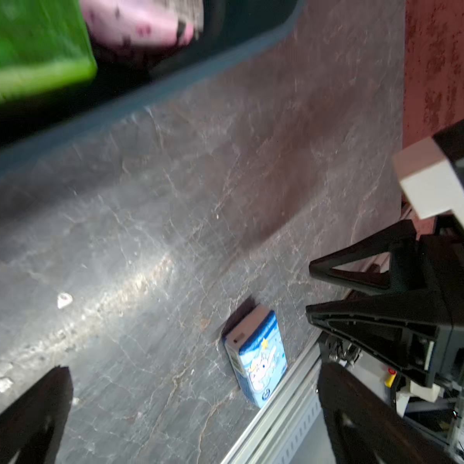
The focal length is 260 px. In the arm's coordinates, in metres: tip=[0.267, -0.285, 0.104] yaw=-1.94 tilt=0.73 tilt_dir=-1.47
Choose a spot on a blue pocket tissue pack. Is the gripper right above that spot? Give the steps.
Blue pocket tissue pack: pixel (254, 345)
Spot straight below the gripper: (104, 295)
Gap right in the image ≈ 0.117 m
Gap up in the image ≈ -0.065 m
Image right, in the arm's axes = (cos(yaw), sin(yaw)) = (cos(-1.94), sin(-1.94)) = (-0.361, -0.933)
Image up, in the arm's axes = (-sin(yaw), cos(yaw)) = (0.933, -0.361)
Move = gap right × image right + gap up × image up = 0.117 × (-0.361, -0.933) + (-0.065) × (0.933, -0.361) = (-0.103, -0.086) m
Goal = tip + move = (0.267, -0.285) + (-0.103, -0.086) = (0.164, -0.371) m
Distance to move = √((-0.103)² + (-0.086)²) = 0.134 m
Lined up (within 0.02 m)? 0.134 ≥ 0.02, so no
